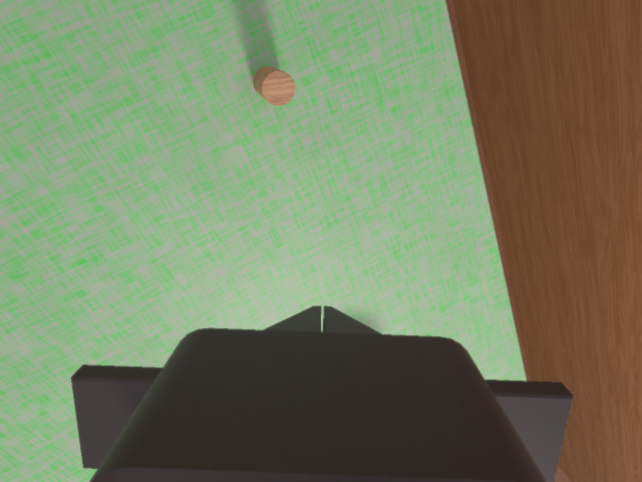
How far off is the cylinder seen at [274, 85] from whoever took this picture? Use cm. A rough figure will do. Just the number.
32
Figure out whether the spot at pixel [72, 220] or the spot at pixel [70, 372] is nearer the camera.
spot at pixel [72, 220]
What depth does the camera see the spot at pixel [69, 50] at? Use cm. A rough figure will do. Just the number.
33
From where this photo was taken, how far away is the spot at pixel [39, 122]? Use cm. A rough figure will do. Just the number.
34
The spot at pixel [530, 286] is less than 70 cm from camera, true? Yes or no?
No
What distance is the spot at pixel [544, 135] from the camera at? Use cm. A rough figure will do. Just the number.
89
